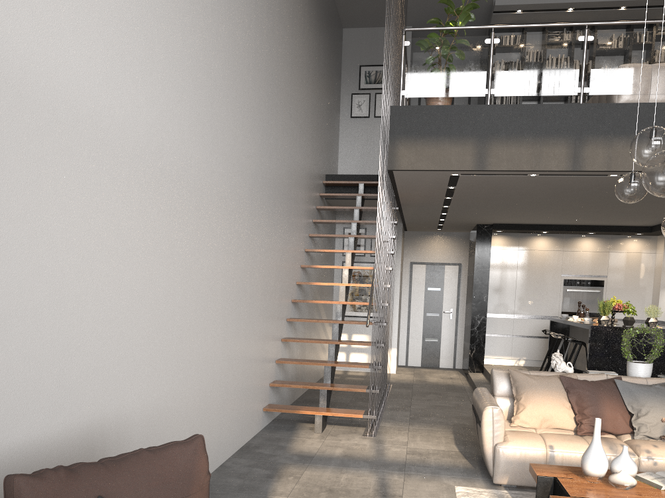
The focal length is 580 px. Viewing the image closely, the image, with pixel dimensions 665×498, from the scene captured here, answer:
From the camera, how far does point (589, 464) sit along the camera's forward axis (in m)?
3.36

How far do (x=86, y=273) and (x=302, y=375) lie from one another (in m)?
5.39

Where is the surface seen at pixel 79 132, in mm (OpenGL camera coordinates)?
(-1145, 521, -2747)

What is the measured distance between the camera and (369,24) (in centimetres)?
1057

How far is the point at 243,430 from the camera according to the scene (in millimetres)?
5177

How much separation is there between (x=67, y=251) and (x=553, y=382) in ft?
12.9

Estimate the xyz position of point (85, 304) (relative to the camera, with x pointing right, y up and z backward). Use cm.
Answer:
(-117, -26, -273)

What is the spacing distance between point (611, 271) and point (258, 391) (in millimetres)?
6990

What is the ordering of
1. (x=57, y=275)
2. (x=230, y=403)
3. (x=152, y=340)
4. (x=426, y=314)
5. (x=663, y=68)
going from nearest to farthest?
(x=57, y=275)
(x=152, y=340)
(x=230, y=403)
(x=663, y=68)
(x=426, y=314)

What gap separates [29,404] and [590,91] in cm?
535

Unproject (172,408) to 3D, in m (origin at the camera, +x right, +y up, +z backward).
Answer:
(-1.04, -1.04, -3.66)

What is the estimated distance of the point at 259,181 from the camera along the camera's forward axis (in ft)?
18.6

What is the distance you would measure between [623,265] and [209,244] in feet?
26.3

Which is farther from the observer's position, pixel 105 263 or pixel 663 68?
pixel 663 68

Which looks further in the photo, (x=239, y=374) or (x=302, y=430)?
(x=302, y=430)

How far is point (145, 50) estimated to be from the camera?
3409mm

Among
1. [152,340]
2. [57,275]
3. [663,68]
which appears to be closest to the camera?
[57,275]

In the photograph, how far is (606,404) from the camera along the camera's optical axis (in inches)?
180

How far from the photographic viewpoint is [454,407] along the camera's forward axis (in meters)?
7.30

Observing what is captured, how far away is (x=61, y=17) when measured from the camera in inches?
104

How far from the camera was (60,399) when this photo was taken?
2.50 meters

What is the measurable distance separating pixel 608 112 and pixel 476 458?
11.0ft
